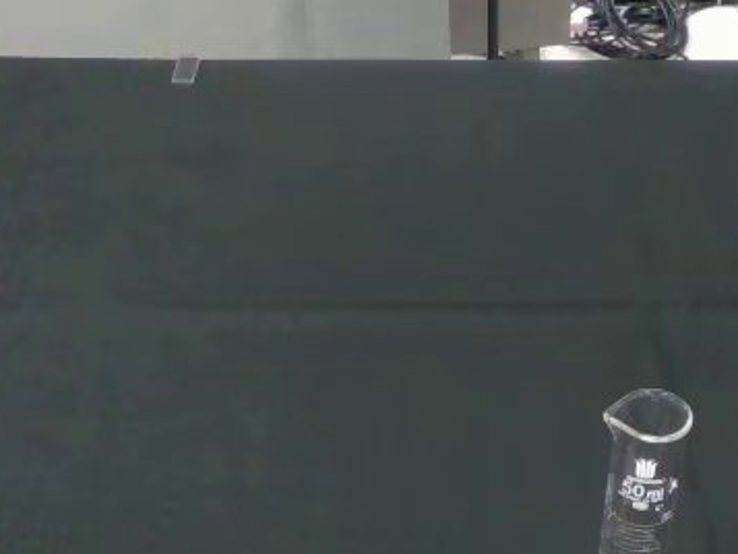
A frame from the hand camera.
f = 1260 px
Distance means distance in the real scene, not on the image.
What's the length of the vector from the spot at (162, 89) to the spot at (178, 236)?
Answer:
205 mm
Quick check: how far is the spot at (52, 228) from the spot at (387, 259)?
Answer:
228 mm
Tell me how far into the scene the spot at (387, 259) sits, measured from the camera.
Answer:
838 mm
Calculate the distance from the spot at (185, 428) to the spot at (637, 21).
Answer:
2062 mm
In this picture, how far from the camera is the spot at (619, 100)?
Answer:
1001 mm
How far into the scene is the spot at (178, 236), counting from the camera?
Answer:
867 mm
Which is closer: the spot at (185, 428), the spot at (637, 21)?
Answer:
The spot at (185, 428)
